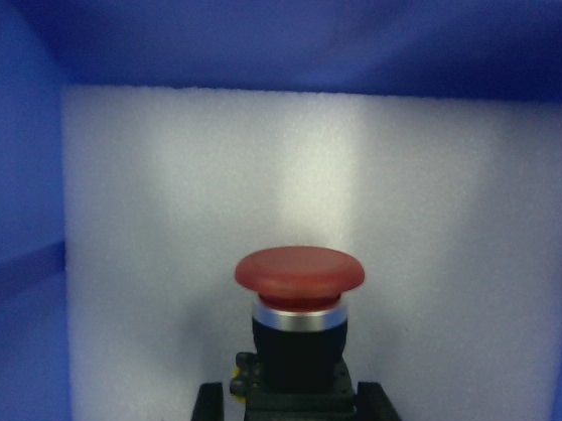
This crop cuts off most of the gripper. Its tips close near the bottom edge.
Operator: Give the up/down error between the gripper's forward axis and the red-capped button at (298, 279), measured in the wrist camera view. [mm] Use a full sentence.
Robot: In the tool frame, the up-or-down offset from the tool line to the red-capped button at (298, 279) is 50 mm up.
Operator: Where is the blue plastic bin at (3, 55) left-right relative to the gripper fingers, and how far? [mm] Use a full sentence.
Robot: In the left-right direction, the blue plastic bin at (3, 55) is displaced from the claw by 77 mm left.
